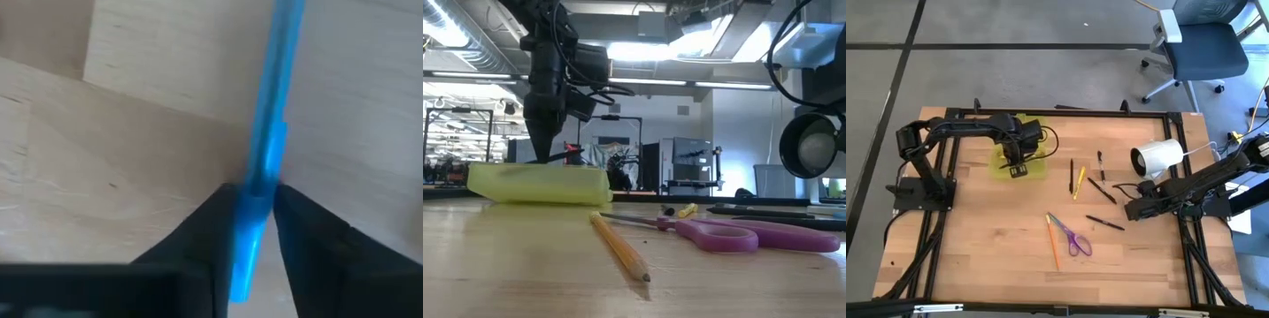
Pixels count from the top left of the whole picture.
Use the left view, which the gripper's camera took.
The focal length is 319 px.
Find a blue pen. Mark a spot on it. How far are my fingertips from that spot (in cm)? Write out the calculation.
Where the fingertips would meet: at (259, 194), depth ≈ 10.9 cm
Blue pen: at (269, 133), depth ≈ 9.9 cm
Forward = object depth - fingertip depth = 9.9 - 10.9 = -1.0 cm
Right of the fingertips ≈ 0.2 cm
Down from the fingertips ≈ -2.1 cm
Straight-line distance = √(forward² + right² + down²) = √((-1.0)² + 0.2² + (-2.1)²) = 2.3 cm
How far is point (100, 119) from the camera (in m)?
0.10
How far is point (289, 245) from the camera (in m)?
0.09
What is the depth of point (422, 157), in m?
0.10
